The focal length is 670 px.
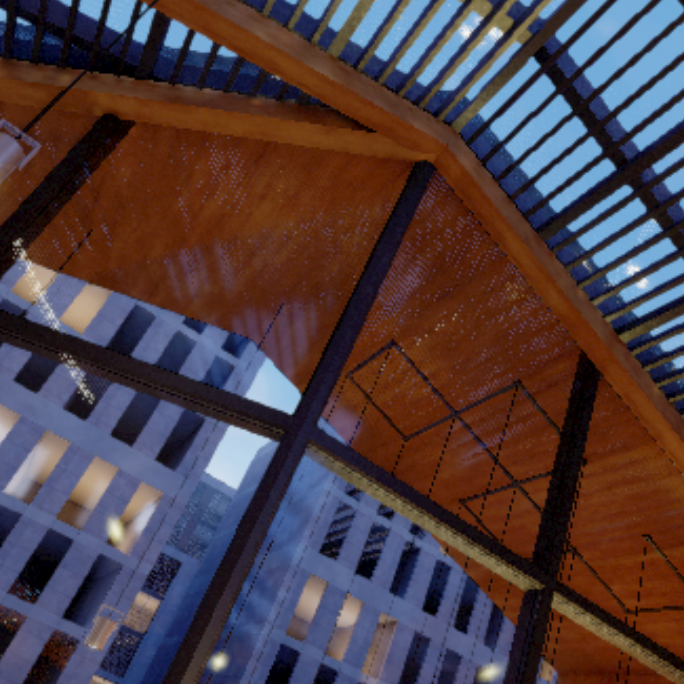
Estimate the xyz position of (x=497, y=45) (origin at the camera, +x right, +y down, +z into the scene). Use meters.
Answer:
(1.05, -1.92, 4.70)

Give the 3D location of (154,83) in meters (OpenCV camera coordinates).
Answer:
(-1.33, -1.81, 5.26)

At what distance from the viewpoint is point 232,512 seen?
43.1m

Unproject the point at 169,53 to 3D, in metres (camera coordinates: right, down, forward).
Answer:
(-1.34, -2.23, 5.81)

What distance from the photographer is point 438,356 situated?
22.3 feet

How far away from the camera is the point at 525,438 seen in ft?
22.0

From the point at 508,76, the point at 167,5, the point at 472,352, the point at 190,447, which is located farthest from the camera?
the point at 190,447

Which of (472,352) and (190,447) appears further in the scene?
(190,447)

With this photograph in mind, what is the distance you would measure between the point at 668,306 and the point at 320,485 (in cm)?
2756

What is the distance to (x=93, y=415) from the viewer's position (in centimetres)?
2727

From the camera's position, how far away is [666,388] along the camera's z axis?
216 inches

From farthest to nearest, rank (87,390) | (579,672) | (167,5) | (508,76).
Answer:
(87,390) → (579,672) → (508,76) → (167,5)

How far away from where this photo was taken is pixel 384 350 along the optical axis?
722cm

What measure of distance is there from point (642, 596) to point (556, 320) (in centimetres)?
354

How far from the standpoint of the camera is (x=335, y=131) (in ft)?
17.0

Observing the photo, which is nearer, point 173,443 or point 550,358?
point 550,358

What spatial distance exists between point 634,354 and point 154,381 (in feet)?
12.1

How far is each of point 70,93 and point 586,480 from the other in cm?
553

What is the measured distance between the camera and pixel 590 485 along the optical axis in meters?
6.51

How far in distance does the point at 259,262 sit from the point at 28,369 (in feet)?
93.7

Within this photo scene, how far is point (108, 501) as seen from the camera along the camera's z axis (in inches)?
1029

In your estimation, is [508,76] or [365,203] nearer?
[508,76]

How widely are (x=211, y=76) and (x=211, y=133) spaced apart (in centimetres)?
45
